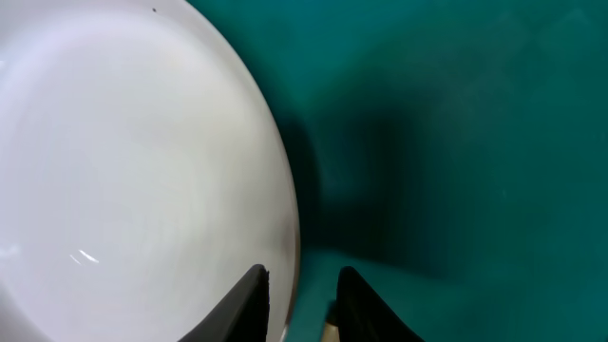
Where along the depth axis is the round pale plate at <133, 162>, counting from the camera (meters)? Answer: 0.127
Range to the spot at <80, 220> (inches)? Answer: 5.4
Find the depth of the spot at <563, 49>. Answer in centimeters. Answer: 9.1
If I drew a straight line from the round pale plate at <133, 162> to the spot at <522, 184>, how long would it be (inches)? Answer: 5.6
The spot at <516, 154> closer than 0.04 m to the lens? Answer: No.
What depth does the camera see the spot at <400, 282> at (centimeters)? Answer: 11.0
